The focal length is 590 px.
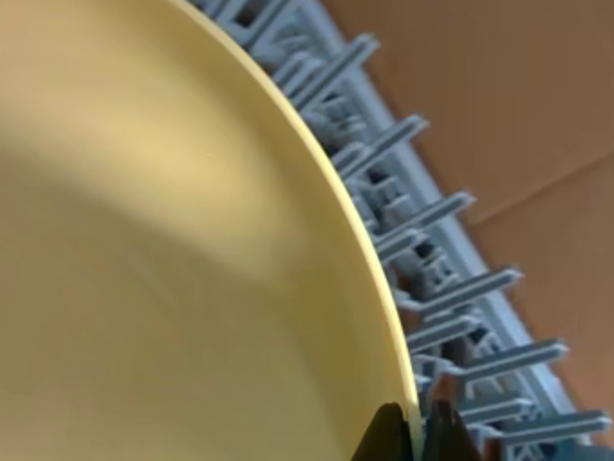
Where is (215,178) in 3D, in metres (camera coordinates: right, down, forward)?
(-0.017, -0.010, 0.120)

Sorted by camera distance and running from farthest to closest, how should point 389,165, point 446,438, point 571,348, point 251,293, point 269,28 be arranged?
point 571,348 → point 389,165 → point 269,28 → point 251,293 → point 446,438

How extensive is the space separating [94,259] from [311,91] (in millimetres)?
275

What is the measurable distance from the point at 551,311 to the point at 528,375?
2.63 inches

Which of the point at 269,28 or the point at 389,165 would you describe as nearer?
the point at 269,28

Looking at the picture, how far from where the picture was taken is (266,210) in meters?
0.117

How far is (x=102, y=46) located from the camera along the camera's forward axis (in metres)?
0.122

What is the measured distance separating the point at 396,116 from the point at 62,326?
0.372m

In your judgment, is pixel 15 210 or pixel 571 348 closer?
pixel 15 210

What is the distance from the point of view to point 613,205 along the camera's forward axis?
383 millimetres

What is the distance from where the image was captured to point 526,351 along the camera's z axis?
35.0 cm

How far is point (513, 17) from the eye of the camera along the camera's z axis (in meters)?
0.380

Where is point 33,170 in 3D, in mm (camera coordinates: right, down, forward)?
(-57, -13, 136)

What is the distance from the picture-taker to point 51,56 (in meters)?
0.127

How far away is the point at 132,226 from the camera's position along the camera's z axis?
130 millimetres

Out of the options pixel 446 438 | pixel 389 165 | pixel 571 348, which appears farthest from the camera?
pixel 571 348

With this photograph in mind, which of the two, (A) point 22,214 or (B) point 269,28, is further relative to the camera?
(B) point 269,28

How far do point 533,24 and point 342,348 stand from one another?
1.111ft

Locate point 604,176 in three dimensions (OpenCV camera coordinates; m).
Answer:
(0.206, -0.038, 0.380)

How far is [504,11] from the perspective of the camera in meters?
0.384

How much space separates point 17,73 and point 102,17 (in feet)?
0.083

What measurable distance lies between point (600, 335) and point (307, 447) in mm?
386

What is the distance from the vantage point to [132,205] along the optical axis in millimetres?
130
